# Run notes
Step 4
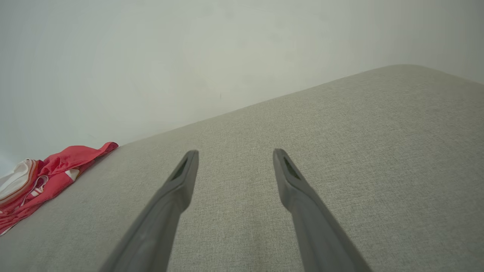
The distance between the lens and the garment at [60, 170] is 42 cm.
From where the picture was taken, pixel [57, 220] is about 33 cm away.
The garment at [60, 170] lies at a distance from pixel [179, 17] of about 51 cm.
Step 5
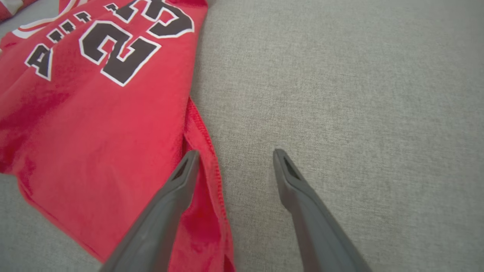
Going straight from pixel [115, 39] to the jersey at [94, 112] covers 7 cm.
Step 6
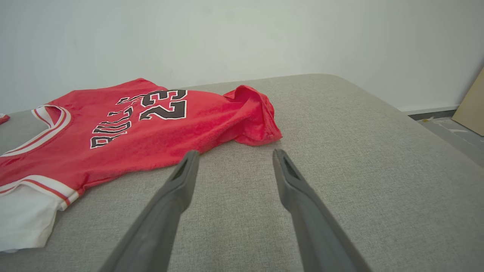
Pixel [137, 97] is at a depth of 35 cm.
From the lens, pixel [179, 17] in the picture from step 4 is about 53 cm away.
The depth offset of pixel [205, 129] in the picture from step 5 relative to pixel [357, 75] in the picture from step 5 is -3 cm.
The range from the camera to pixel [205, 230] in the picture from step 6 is 18 cm.
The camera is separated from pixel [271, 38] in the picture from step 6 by 61 cm.
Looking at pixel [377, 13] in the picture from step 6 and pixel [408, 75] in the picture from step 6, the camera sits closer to pixel [377, 13] in the picture from step 6.
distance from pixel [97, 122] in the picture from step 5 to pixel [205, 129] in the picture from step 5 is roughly 8 cm
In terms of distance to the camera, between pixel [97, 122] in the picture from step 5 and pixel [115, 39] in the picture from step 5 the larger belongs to pixel [115, 39] in the picture from step 5.
